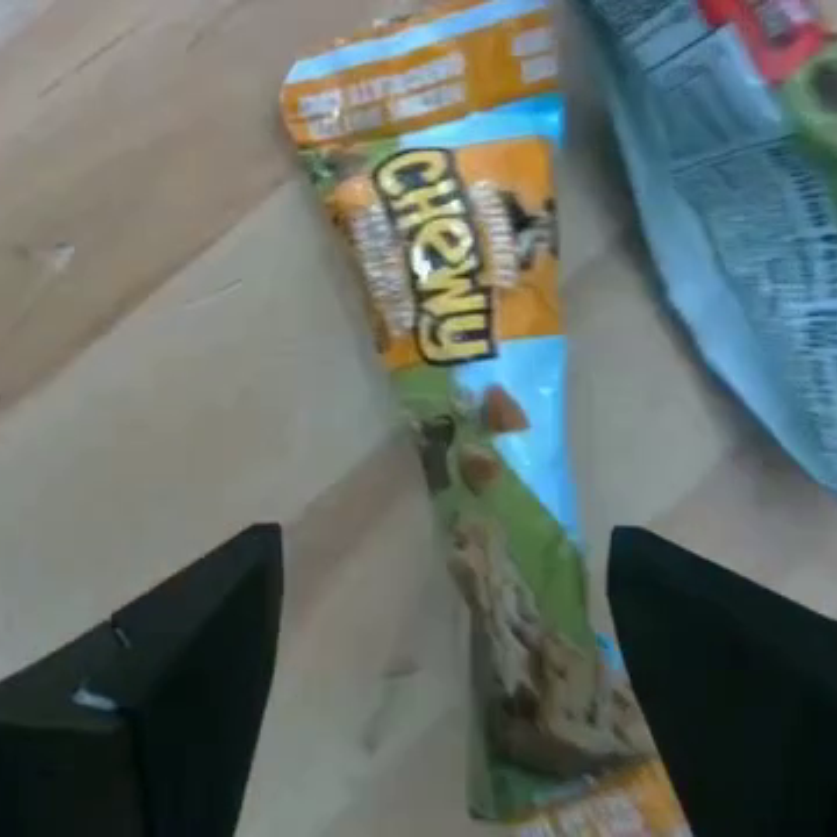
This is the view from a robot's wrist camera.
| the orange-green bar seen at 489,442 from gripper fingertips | 2 cm |
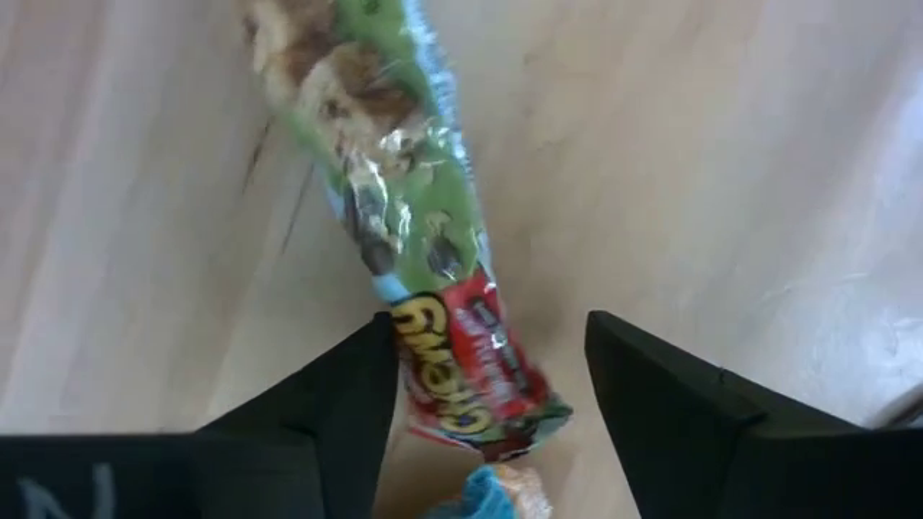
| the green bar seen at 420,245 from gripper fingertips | 4 cm |
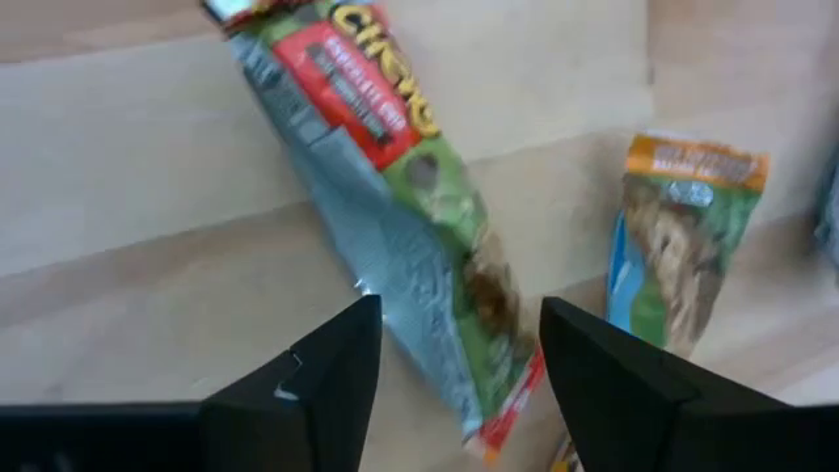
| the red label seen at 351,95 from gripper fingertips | 6 cm |
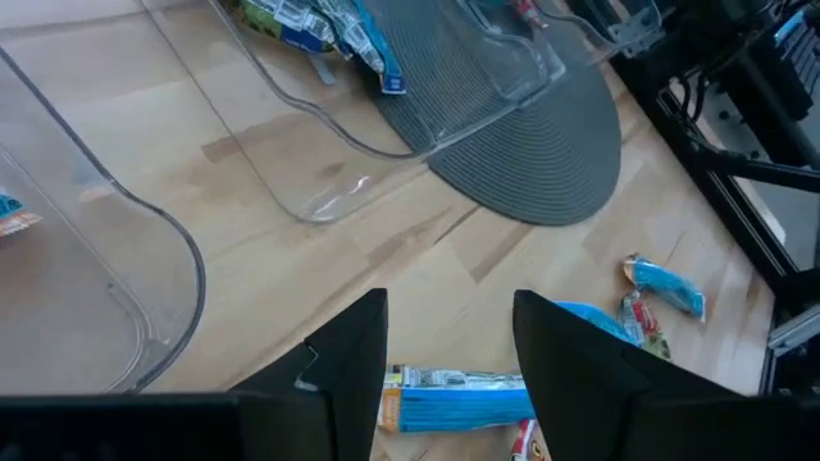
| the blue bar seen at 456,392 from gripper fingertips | 16 cm |
